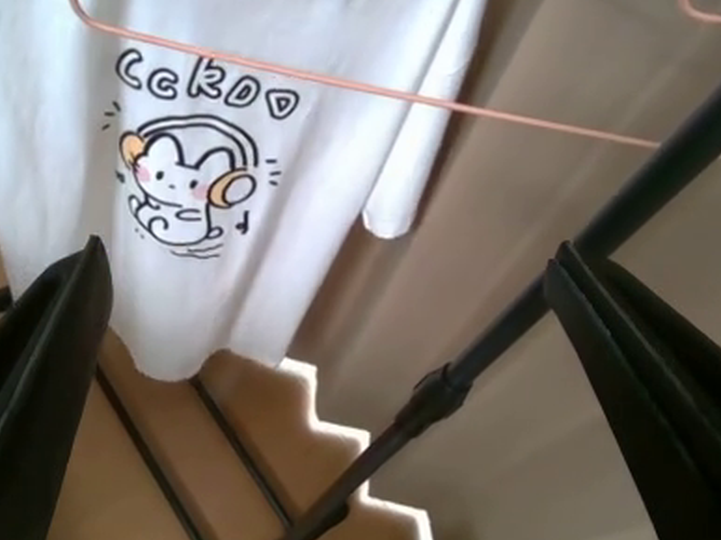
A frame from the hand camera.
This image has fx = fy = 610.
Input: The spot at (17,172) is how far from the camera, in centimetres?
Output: 56.7 cm
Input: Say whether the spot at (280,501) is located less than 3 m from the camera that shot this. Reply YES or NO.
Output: YES
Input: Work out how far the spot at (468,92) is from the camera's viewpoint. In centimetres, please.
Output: 67.6 cm
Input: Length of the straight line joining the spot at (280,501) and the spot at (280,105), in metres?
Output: 0.865 m
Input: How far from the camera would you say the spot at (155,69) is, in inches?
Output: 21.4 in
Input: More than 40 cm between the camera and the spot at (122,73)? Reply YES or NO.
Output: YES
